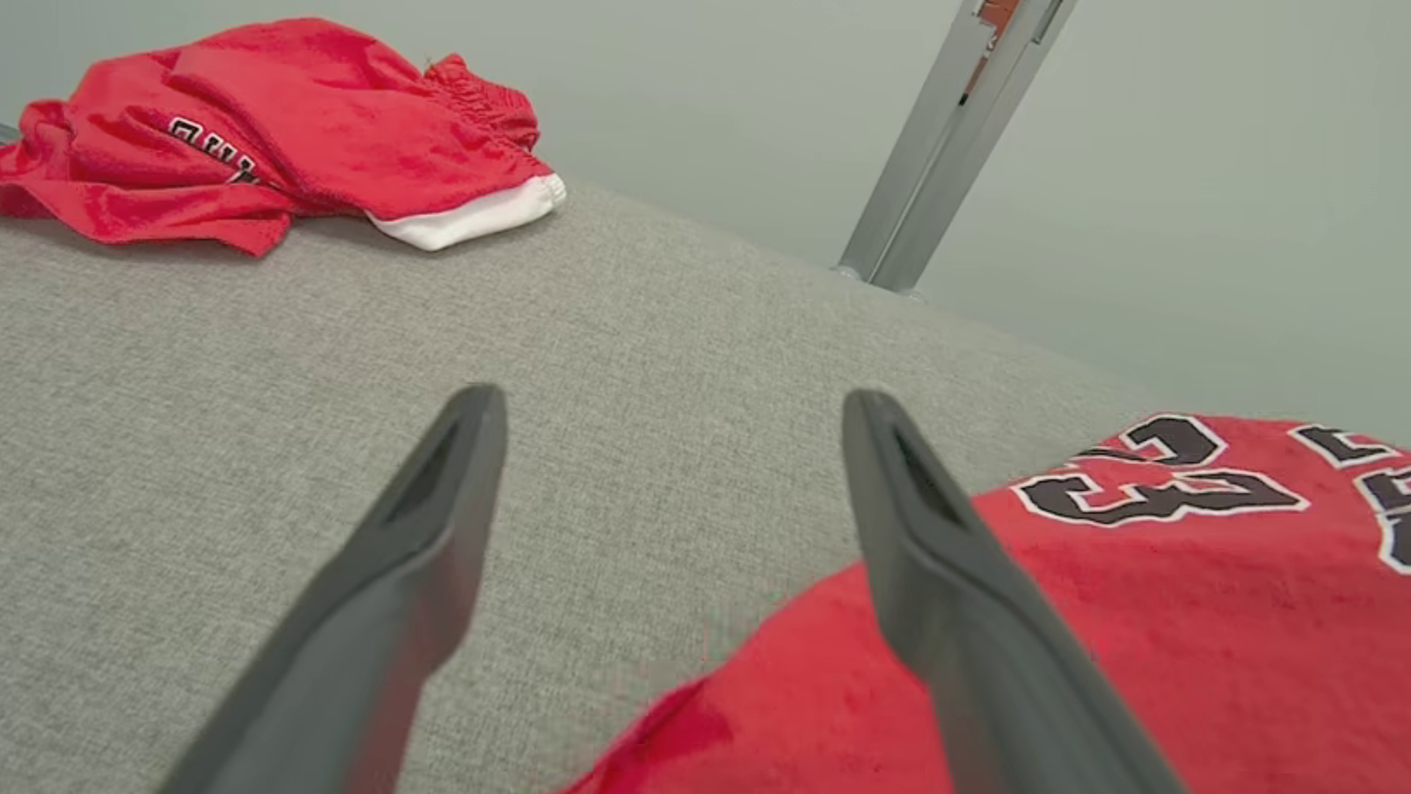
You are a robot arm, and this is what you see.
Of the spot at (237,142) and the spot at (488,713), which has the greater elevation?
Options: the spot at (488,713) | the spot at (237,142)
the spot at (237,142)

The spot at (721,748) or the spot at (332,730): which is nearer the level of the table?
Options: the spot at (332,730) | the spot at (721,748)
the spot at (721,748)

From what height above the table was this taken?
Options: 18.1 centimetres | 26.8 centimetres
18.1 centimetres

